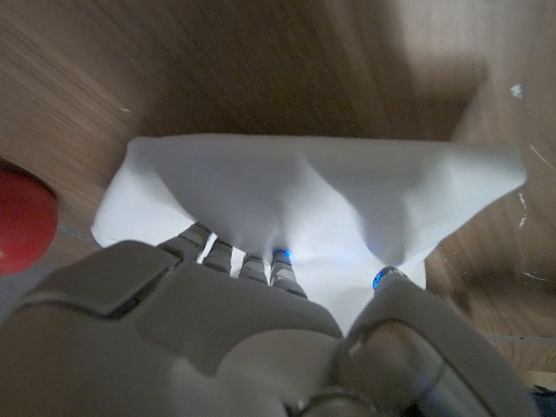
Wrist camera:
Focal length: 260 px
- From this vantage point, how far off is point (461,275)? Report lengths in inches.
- 7.9 inches
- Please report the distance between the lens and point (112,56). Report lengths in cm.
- 10.2 centimetres
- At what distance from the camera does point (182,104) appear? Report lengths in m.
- 0.115 metres
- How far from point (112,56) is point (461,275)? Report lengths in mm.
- 252 millimetres
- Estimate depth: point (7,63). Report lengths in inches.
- 4.3 inches
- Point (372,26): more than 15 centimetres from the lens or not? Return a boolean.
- false
